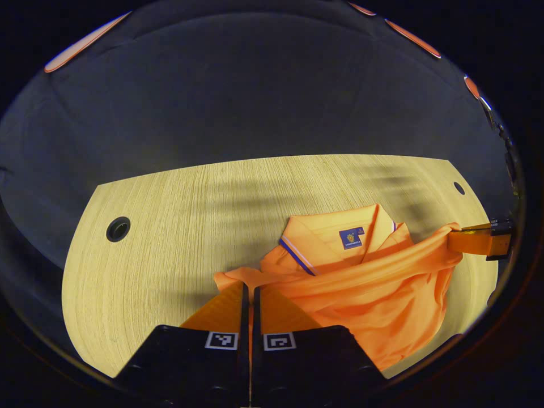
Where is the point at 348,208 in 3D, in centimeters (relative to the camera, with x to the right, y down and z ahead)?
(13.3, 0.8, 29.5)

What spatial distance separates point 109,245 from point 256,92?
1.316 feet

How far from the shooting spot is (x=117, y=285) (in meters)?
0.182

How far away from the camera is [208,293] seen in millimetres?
201

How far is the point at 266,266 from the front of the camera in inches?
8.88

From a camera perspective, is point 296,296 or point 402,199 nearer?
point 296,296

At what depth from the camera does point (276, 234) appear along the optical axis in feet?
0.872

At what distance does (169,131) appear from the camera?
10.36 inches

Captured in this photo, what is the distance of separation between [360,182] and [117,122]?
48.7 centimetres

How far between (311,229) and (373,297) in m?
0.151

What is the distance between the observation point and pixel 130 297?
0.175 meters

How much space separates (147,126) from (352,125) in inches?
15.82

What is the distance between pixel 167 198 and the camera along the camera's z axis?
0.299m

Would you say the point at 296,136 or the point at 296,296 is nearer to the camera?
the point at 296,296

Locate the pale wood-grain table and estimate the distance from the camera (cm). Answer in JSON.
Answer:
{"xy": [160, 238], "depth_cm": 24.4}

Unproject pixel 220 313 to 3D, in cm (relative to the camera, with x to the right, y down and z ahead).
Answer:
(-2.9, 7.5, 8.7)

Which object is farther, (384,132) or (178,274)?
(384,132)

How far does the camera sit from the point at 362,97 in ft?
0.852
